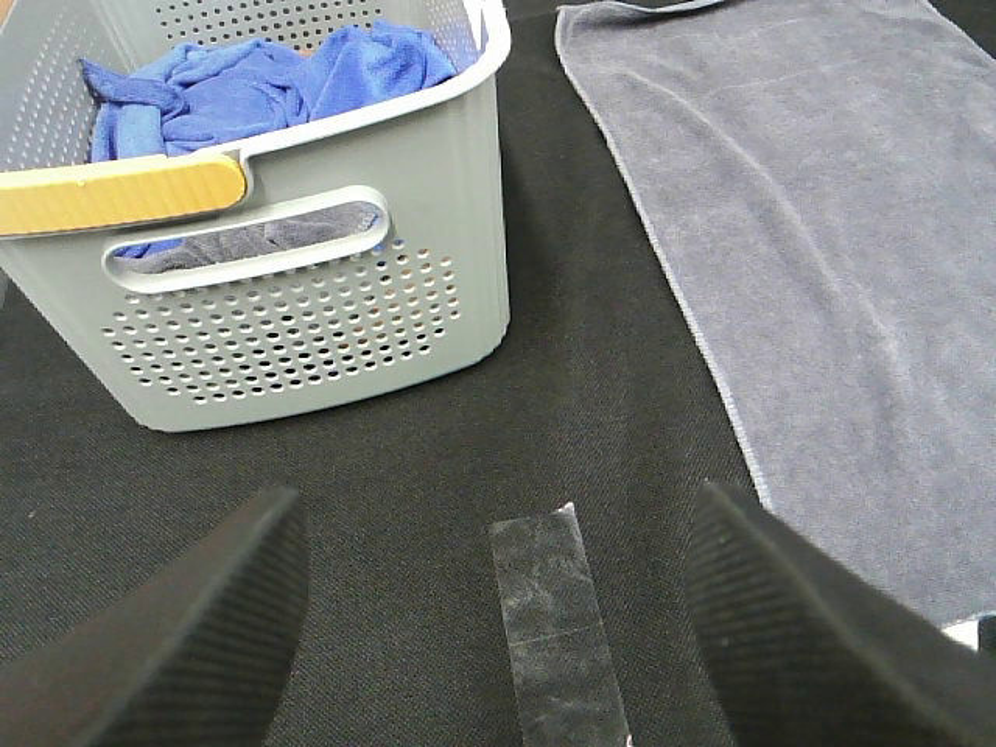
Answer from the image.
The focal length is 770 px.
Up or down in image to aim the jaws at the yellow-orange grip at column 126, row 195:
Up
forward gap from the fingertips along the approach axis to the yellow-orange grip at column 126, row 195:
19.4 centimeters
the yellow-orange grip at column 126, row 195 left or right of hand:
Left
